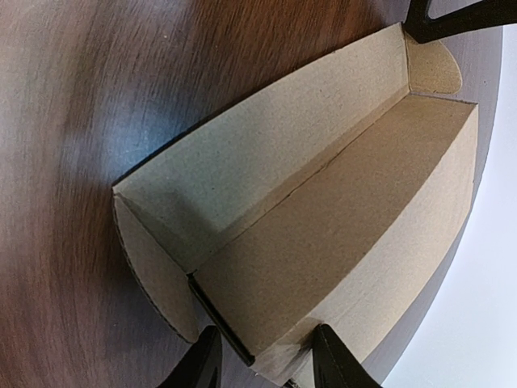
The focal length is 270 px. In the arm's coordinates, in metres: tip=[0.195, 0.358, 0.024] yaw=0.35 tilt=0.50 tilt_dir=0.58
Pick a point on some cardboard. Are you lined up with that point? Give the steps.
Cardboard: at (311, 208)
Where the gripper would land: (266, 339)
Gap right in the picture ≈ 0.034 m
Gap up in the picture ≈ 0.039 m
Picture right, in the arm's axes = (cos(yaw), sin(yaw)) = (cos(0.35), sin(0.35)) = (0.939, 0.343)
Picture up, in the arm's axes = (-sin(yaw), cos(yaw)) = (-0.343, 0.939)
Move = gap right × picture right + gap up × picture up = 0.034 × (0.939, 0.343) + 0.039 × (-0.343, 0.939) = (0.019, 0.048) m
New position = tip + move = (0.195, 0.358) + (0.019, 0.048) = (0.214, 0.406) m
Length of the move = √(0.019² + 0.048²) = 0.052 m
Lined up (within 0.02 m)? 0.052 ≥ 0.02, so no
